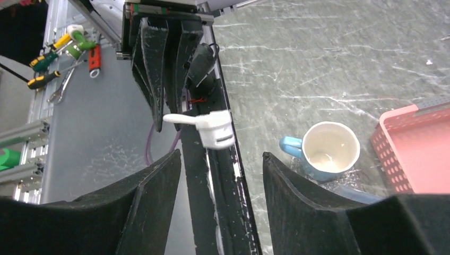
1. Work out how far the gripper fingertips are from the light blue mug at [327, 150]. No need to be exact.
about 321 mm
